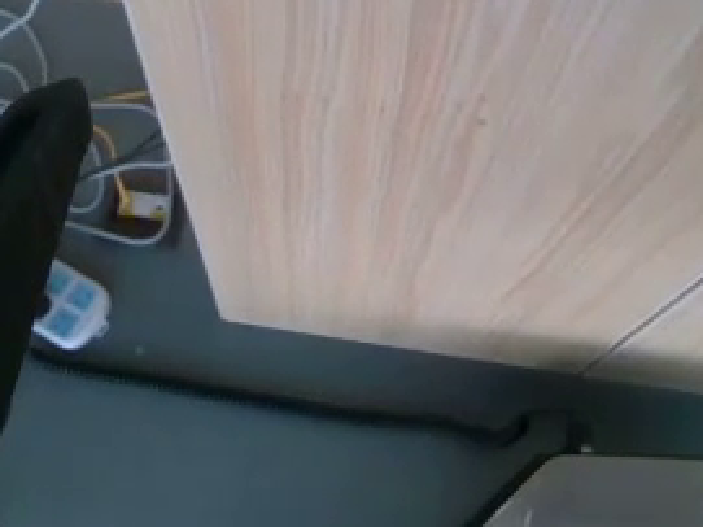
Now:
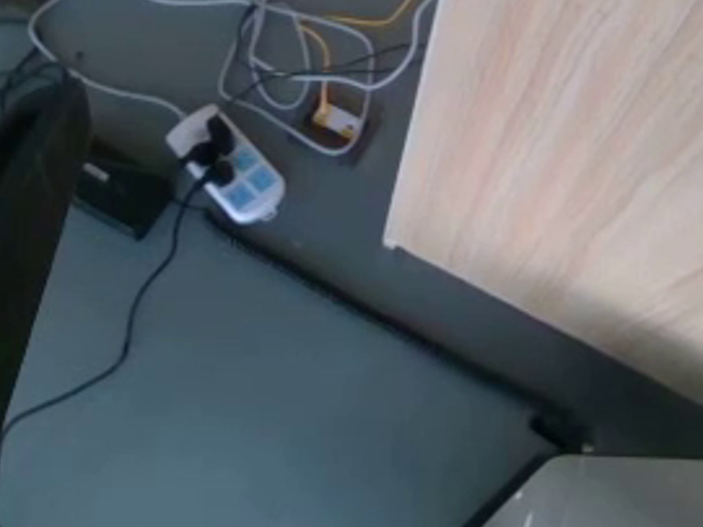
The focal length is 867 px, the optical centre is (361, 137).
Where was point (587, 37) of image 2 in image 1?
[320, 120]
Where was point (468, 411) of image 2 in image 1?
[359, 461]
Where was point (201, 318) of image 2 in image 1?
[57, 464]
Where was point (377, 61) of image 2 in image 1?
hidden
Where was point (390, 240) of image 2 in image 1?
[226, 316]
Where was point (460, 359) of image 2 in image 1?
[336, 412]
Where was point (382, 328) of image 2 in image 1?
[250, 407]
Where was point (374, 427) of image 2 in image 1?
[270, 512]
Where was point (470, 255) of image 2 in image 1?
[310, 314]
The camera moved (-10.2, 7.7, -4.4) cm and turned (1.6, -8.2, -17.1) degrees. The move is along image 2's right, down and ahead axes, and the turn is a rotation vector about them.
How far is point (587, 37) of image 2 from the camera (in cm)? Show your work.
In image 1: (320, 120)
Lens distortion: small
With the camera's turn undone = (320, 120) rotated by (-1.6, 8.2, 17.1) degrees = (446, 151)
Disparity in x = 446 − 587 = -141 px
Pixels from centre = 446 − 361 = 85 px
Depth = (focal length × move right − pixels from centre × move ahead) / disparity = (867 × (-10.2) − 85 × (-4.4)) / (-141) = (-8843.4 − (-374)) / (-141) = -8469.4 / (-141) = 60.1 cm
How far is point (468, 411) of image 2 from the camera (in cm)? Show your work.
In image 1: (359, 461)
Lens distortion: small
With the camera's turn undone = (359, 461) rotated by (-1.6, 8.2, 17.1) degrees = (382, 493)
Disparity in x = 382 − 468 = -86 px
Pixels from centre = 382 − 361 = 21 px
Depth = (focal length × move right − pixels from centre × move ahead) / disparity = (867 × (-10.2) − 21 × (-4.4)) / (-86) = (-8843.4 − (-92.4)) / (-86) = -8751 / (-86) = 101.8 cm
